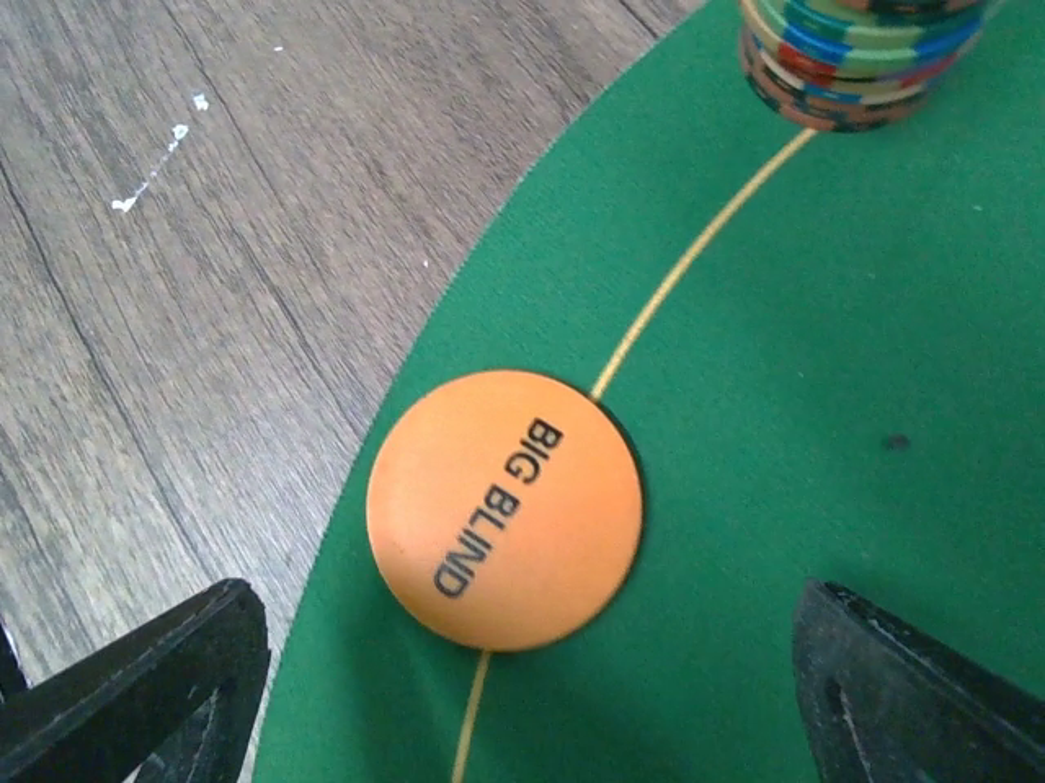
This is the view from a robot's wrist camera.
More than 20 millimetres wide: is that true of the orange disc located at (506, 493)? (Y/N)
Y
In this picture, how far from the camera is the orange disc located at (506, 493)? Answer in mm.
roughly 112 millimetres
